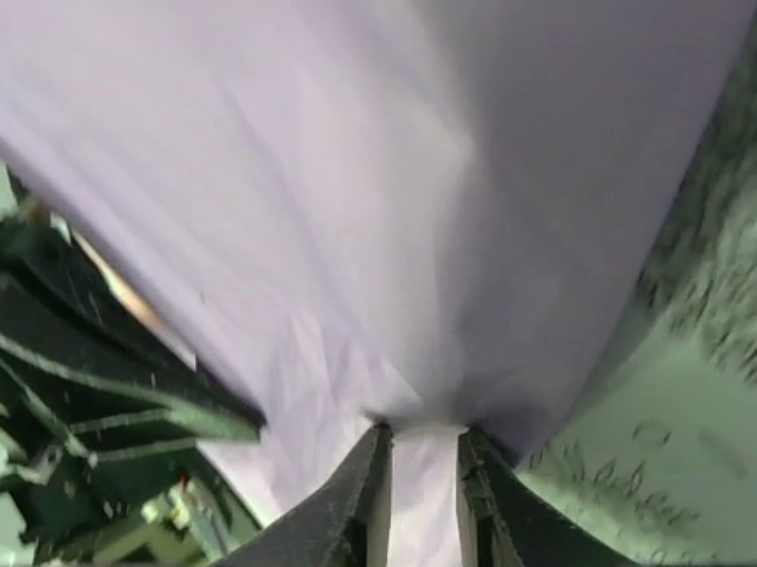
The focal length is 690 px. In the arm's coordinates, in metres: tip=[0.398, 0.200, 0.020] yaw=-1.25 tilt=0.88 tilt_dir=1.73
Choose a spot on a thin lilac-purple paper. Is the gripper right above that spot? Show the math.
Thin lilac-purple paper: pixel (382, 166)
Where the gripper would land: (452, 424)
Offset right in the picture ≈ -0.012 m
Offset up in the picture ≈ 0.059 m
Picture right, in the arm's axes = (cos(yaw), sin(yaw)) = (cos(-1.25), sin(-1.25)) = (0.315, -0.949)
Picture up, in the arm's axes = (-sin(yaw), cos(yaw)) = (0.949, 0.315)
Move = offset right × picture right + offset up × picture up = -0.012 × (0.315, -0.949) + 0.059 × (0.949, 0.315) = (0.052, 0.030) m
New position = tip + move = (0.398, 0.200) + (0.052, 0.030) = (0.450, 0.230) m
Length of the move = √(0.052² + 0.030²) = 0.060 m
Lined up (within 0.02 m)? 0.060 ≥ 0.02, so no
